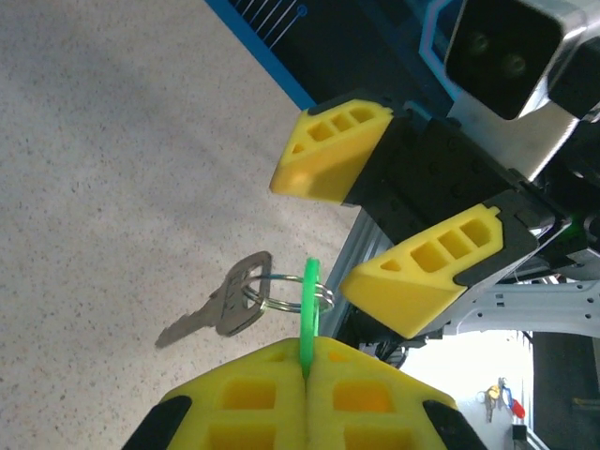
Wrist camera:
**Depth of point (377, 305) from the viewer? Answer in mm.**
127 millimetres, roughly.

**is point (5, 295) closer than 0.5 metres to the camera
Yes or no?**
Yes

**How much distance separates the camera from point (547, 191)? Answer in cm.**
The camera is 22.5 centimetres from point (547, 191).

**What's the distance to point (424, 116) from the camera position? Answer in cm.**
It's 18.2 centimetres away.

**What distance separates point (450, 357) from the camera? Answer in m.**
Point (450, 357) sits about 0.697 metres away.

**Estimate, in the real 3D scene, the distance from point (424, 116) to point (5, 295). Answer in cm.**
My estimate is 36.5 centimetres.

